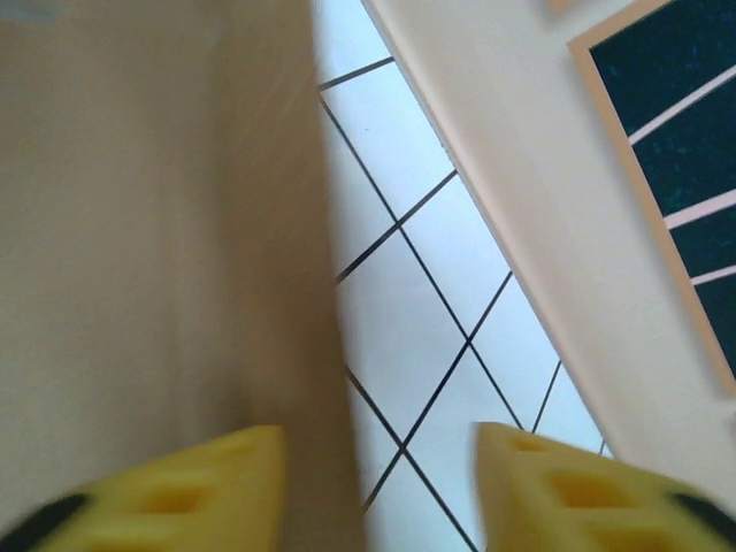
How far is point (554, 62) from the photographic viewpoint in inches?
12.86

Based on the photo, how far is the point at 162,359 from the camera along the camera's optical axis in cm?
18.5

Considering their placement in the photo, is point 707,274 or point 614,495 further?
point 707,274

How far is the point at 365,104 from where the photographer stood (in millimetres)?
312

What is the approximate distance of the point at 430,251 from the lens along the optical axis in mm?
323

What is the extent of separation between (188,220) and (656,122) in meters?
0.316

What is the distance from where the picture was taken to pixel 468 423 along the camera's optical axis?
1.008 feet

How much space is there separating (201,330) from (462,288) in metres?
0.201

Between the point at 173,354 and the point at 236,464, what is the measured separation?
0.130 metres

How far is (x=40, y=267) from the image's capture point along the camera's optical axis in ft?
0.539

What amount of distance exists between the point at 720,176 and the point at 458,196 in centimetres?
18.1

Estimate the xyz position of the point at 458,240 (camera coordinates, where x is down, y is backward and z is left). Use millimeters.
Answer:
(-31, -350, -70)

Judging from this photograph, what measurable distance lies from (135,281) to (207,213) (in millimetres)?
47

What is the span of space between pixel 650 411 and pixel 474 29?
1.264ft

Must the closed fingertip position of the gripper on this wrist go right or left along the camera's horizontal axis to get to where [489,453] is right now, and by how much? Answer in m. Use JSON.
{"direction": "right", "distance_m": 0.018}

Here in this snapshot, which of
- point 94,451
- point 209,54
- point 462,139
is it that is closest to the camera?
point 94,451

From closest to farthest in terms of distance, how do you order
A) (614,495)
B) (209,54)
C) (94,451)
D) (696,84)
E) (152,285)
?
(614,495), (94,451), (152,285), (209,54), (696,84)

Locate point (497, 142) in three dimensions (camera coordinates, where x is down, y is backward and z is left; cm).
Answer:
(-11.5, -37.6, -10.8)

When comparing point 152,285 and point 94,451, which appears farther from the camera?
point 152,285

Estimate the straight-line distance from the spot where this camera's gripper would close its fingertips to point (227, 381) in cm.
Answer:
12.6

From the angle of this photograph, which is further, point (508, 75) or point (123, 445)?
point (508, 75)

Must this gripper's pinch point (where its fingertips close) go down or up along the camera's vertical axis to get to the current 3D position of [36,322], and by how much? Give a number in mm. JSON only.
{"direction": "up", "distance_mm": 20}

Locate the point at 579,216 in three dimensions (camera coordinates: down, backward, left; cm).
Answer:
(-5.3, -37.5, -17.5)

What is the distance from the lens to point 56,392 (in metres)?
0.159

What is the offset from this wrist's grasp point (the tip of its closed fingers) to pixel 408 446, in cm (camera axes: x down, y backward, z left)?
(6.3, -17.3, -2.2)

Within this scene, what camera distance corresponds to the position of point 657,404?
0.431 metres

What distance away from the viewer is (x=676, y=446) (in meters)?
0.446
